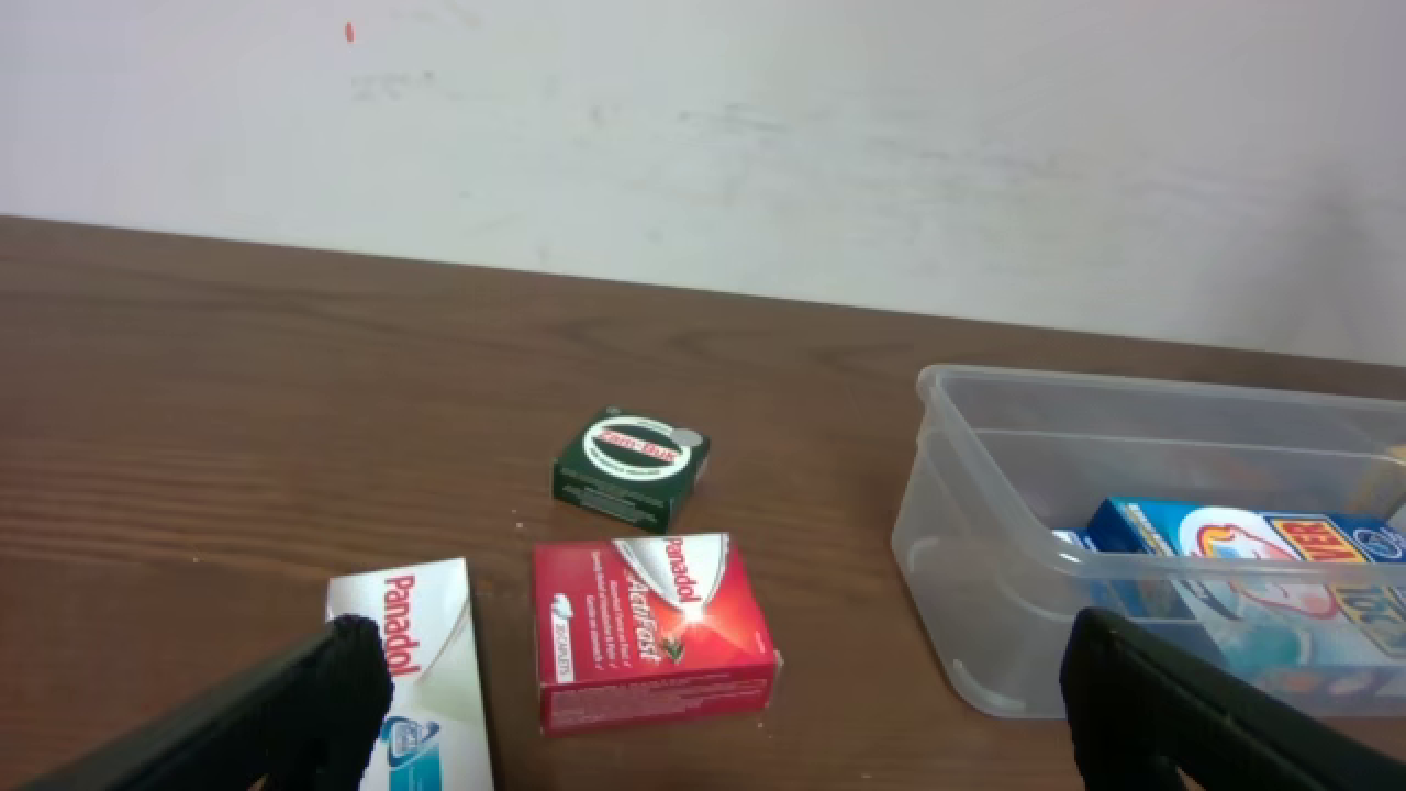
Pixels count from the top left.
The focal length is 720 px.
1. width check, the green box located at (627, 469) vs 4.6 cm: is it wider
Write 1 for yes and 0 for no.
1
